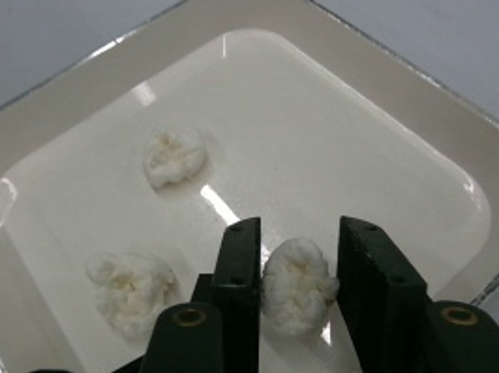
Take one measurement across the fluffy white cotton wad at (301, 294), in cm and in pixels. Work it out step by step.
Actual size: about 2.0 cm
Edge pixels: (301, 238), (301, 334)
Size in the image = 334 - 238 = 96 px
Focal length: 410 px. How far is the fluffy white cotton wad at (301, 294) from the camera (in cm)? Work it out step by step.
Depth = focal length * actual size / size in the image = 410 * 2.0 / 96 = 8.5 cm
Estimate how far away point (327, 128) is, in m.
0.147
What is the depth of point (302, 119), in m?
0.150
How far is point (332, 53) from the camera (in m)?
0.154
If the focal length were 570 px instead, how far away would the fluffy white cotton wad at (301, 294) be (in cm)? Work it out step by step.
Depth = focal length * actual size / size in the image = 570 * 2.0 / 96 = 11.9 cm
